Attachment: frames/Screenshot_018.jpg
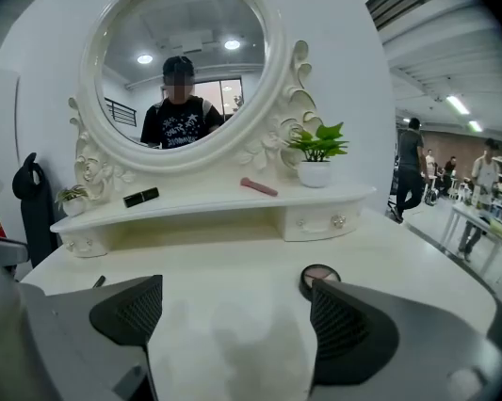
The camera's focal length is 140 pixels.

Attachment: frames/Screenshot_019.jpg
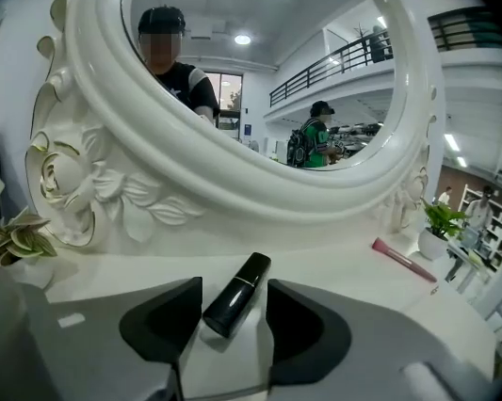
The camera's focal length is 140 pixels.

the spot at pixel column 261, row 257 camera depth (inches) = 4.9
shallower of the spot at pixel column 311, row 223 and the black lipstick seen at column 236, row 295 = black lipstick seen at column 236, row 295
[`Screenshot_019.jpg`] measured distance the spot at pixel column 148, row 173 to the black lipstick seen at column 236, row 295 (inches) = 4.6
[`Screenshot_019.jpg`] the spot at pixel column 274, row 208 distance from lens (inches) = 4.8
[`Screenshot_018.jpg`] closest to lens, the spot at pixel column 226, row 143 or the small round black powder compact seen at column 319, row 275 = small round black powder compact seen at column 319, row 275
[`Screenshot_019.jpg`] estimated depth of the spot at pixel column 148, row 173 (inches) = 3.9
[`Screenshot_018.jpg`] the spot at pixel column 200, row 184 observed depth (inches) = 11.9
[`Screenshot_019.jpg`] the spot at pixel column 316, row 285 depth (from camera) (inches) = 5.0
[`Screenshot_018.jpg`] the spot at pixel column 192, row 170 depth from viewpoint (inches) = 11.3
